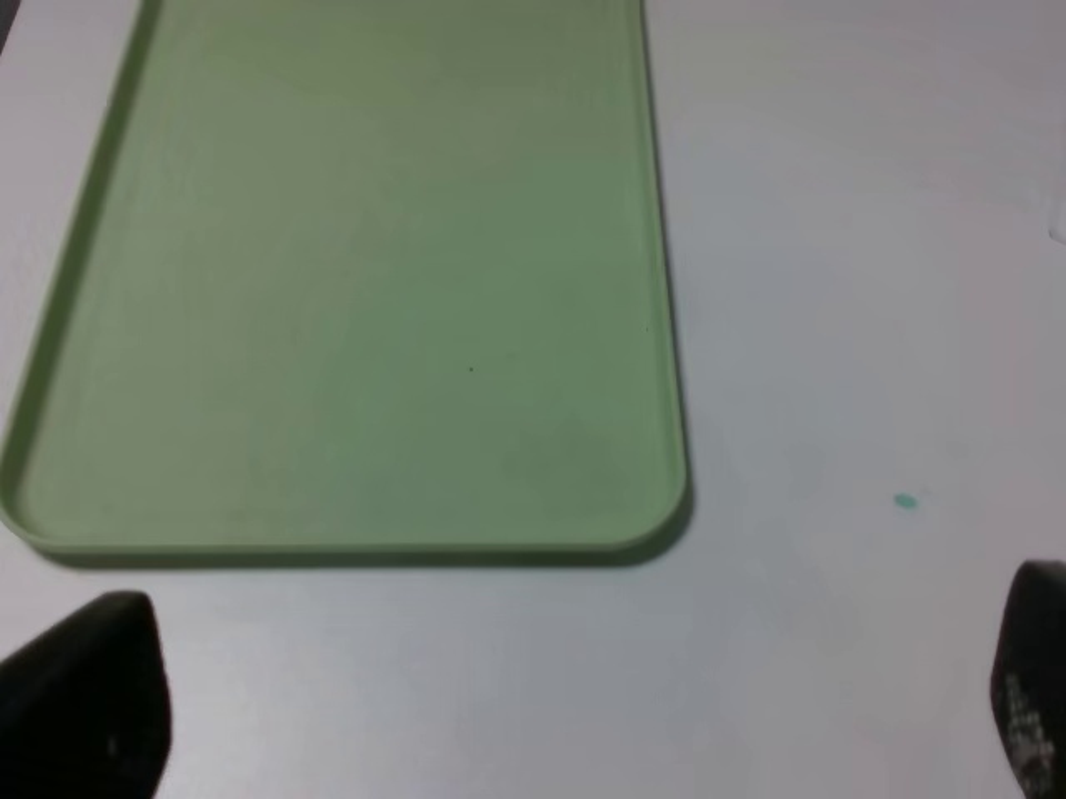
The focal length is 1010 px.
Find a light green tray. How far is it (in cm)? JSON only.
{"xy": [357, 317], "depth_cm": 42.1}
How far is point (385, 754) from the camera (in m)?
0.326
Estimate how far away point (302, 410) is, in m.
0.394
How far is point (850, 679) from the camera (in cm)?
34.5
